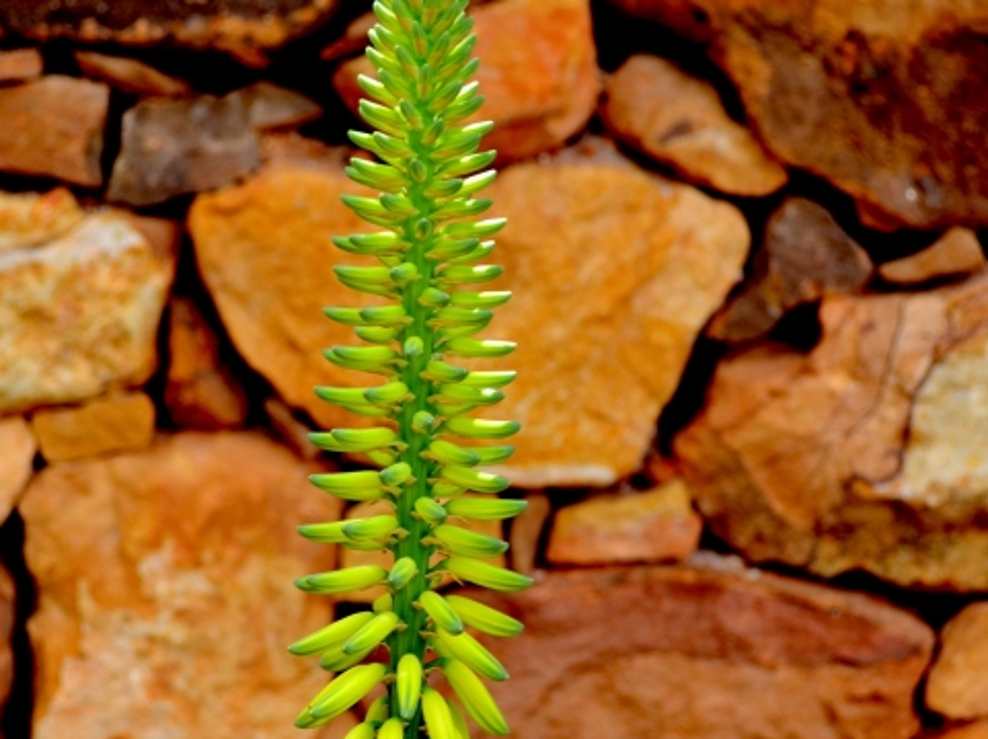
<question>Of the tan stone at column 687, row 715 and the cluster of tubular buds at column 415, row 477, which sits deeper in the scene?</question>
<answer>the tan stone</answer>
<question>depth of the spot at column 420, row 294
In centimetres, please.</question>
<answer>roughly 70.8 centimeters</answer>
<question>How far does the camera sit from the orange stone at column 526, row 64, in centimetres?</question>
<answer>roughly 99.5 centimeters</answer>
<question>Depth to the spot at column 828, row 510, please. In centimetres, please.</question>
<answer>roughly 102.3 centimeters</answer>
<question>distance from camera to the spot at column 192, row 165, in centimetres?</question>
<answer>roughly 100.6 centimeters</answer>
